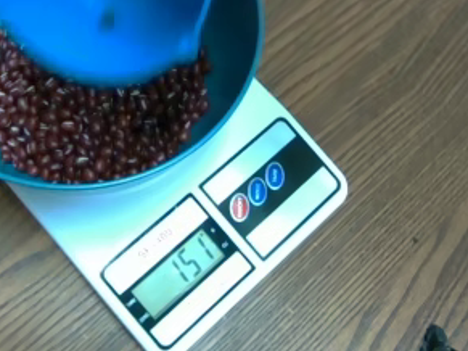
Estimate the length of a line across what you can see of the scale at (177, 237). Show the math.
True size ~ 15.2 cm
Edges: (86, 277), (287, 111)
Size in pixels = sqrt((287 - 86)**2 + (277 - 111)**2) = 261 px
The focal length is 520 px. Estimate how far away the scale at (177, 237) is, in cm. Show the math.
Depth = focal length * true size / size in pixels = 520 * 15.2 / 261 = 30.3 cm
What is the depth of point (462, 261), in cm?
31.4
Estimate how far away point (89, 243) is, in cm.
28.5
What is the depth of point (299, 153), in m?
0.308
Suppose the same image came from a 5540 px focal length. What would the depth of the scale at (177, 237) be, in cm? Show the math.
Depth = focal length * true size / size in pixels = 5540 * 15.2 / 261 = 322.6 cm
